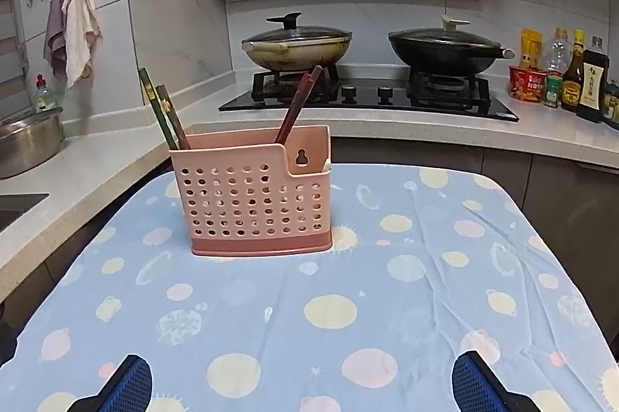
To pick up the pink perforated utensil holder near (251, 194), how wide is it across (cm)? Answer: 18 centimetres
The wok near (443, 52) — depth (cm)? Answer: 79 centimetres
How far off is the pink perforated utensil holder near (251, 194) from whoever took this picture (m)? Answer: 0.42 metres
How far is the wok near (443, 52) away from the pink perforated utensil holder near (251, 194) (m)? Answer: 0.70 metres
